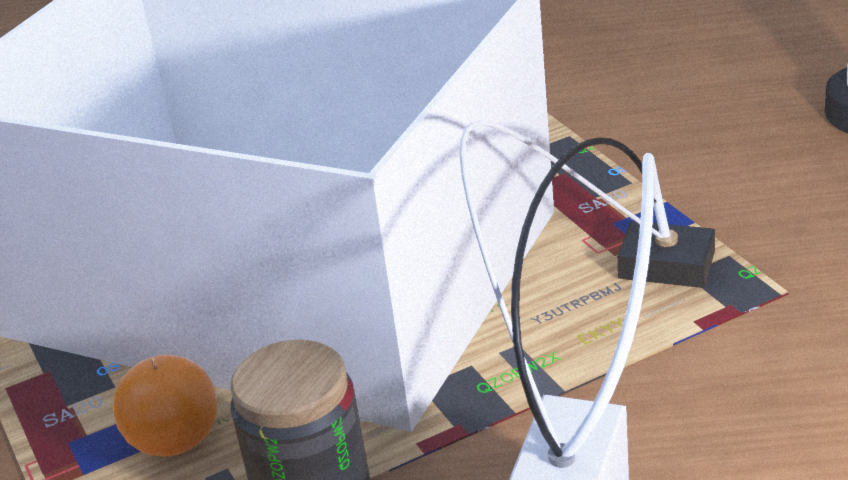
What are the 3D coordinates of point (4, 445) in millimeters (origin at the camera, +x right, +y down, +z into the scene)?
(-320, 157, 1079)

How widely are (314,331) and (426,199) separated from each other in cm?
12.7

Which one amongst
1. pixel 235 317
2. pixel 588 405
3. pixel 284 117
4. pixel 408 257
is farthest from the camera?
pixel 284 117

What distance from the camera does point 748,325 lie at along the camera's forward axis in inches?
43.28

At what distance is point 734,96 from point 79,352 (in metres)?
0.674

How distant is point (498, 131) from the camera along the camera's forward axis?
1.102 meters

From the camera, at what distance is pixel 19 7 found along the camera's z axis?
1.765 m

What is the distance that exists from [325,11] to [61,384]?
38.8cm

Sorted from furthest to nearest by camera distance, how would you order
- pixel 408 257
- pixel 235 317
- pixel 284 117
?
pixel 284 117, pixel 235 317, pixel 408 257

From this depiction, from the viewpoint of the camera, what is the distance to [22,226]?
1095 mm

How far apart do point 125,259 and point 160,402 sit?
12.4cm

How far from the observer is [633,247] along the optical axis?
1.152m

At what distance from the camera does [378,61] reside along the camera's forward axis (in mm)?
1236

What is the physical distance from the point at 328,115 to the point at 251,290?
312mm

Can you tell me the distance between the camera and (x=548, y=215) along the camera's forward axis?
48.90 inches

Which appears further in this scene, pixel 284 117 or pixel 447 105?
pixel 284 117

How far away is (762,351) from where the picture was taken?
3.518 feet

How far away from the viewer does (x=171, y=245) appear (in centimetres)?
103.4

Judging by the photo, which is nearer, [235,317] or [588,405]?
[588,405]

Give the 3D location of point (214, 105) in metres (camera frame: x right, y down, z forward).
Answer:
(-0.200, -0.128, 1.349)

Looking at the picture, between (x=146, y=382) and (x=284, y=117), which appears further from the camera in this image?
(x=284, y=117)

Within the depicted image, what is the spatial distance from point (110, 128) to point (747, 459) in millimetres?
655

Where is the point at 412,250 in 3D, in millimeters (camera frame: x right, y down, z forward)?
(-8, 7, 988)
